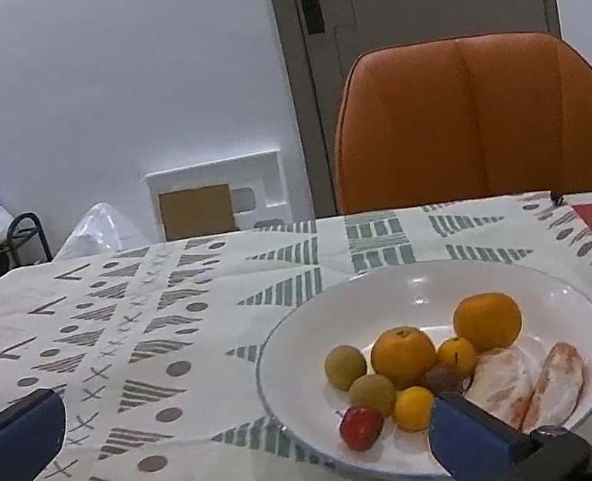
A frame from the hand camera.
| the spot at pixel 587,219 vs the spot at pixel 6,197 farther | the spot at pixel 6,197 |
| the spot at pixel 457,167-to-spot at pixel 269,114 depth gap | 95 cm |
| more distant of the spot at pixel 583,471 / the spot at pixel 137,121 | the spot at pixel 137,121 |
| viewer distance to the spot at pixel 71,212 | 196 cm |
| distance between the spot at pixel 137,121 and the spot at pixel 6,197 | 62 cm |
